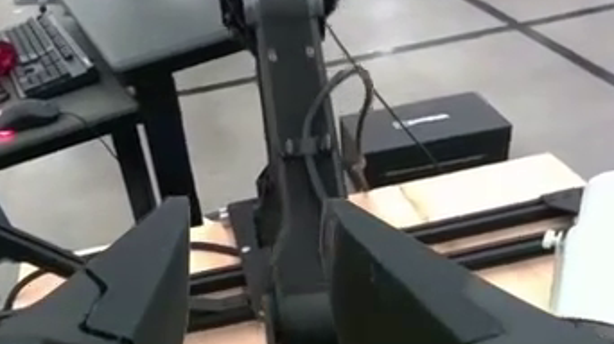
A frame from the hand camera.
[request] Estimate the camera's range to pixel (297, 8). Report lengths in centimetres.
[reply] About 38 cm.
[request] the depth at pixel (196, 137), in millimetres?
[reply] About 2629 mm.
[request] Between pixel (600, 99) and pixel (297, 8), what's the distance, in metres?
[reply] About 2.57 m.
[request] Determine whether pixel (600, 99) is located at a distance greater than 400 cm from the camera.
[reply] No.
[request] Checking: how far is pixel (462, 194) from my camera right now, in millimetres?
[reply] About 842 mm.
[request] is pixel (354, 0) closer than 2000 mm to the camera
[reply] No.
